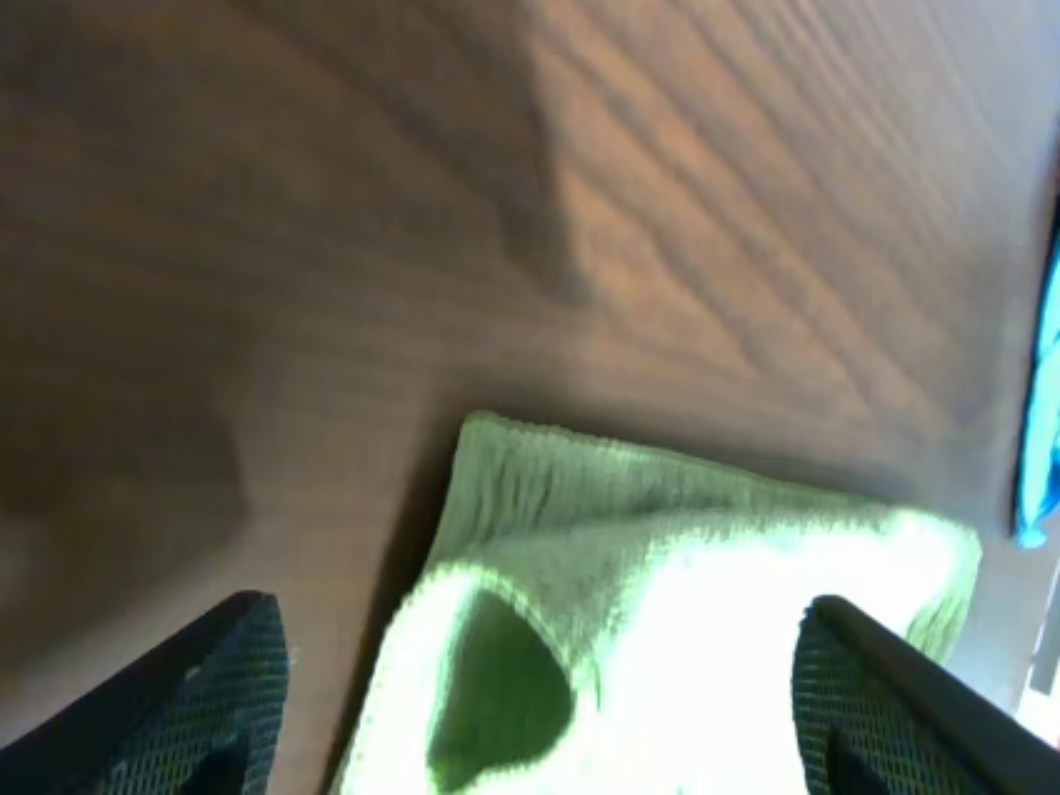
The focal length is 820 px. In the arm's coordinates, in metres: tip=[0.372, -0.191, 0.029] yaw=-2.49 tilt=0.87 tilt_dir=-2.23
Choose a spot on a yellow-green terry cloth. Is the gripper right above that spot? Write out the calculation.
Yellow-green terry cloth: pixel (583, 666)
Going straight down, the gripper lands at: (321, 527)
Offset right in the image ≈ 0.017 m
Offset up in the image ≈ -0.016 m
Image right, in the arm's axes = (cos(yaw), sin(yaw)) = (cos(-2.49), sin(-2.49)) = (-0.795, -0.606)
Image up, in the arm's axes = (-sin(yaw), cos(yaw)) = (0.606, -0.795)
Move = offset right × image right + offset up × image up = 0.017 × (-0.795, -0.606) + (-0.016) × (0.606, -0.795) = (-0.023, 0.002) m
New position = tip + move = (0.372, -0.191) + (-0.023, 0.002) = (0.349, -0.189) m
Length of the move = √((-0.023)² + 0.002²) = 0.023 m
Lined up (within 0.02 m)? 0.023 ≥ 0.02, so no
